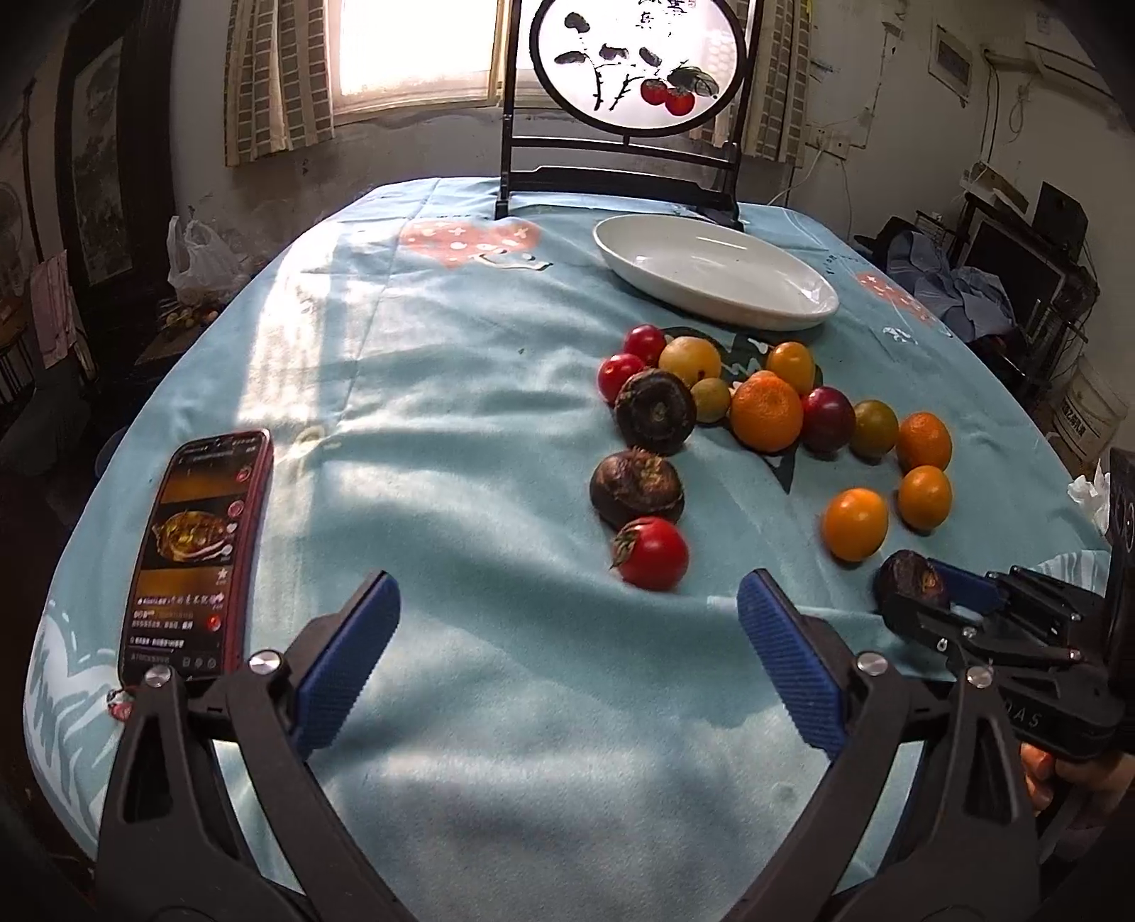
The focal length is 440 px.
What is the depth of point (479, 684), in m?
0.138
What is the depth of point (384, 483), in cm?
19.9
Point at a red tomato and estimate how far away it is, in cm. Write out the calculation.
Location: (651, 554)
Opposite edges: (612, 554), (689, 554)
Span in pixels = 689 - 612 = 77 px
True span ≈ 3.0 cm
Depth = focal length * true span / span in pixels = 440 * 3.0 / 77 = 17.1 cm
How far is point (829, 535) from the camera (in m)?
0.184
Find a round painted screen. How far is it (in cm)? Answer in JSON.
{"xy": [625, 79], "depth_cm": 44.5}
